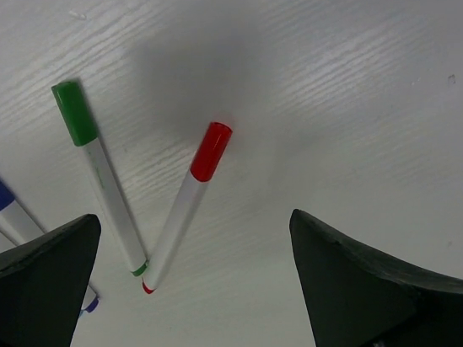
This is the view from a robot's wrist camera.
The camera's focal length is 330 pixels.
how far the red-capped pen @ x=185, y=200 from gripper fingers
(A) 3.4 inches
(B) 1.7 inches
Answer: B
